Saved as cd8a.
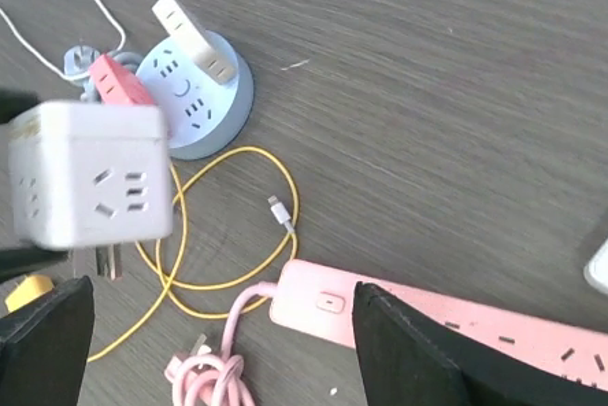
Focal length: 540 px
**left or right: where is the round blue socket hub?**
left

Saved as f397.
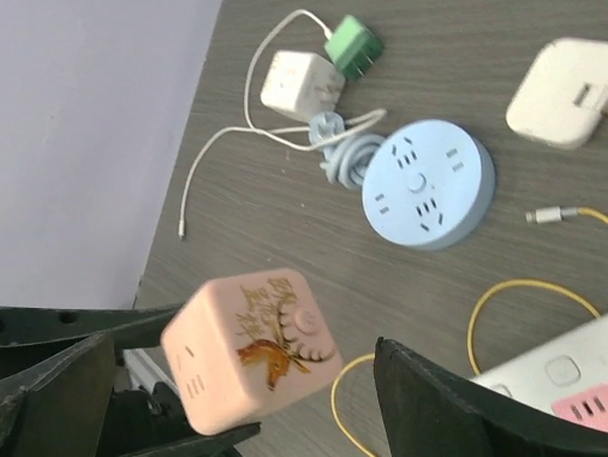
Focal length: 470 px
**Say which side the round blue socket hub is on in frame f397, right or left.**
right

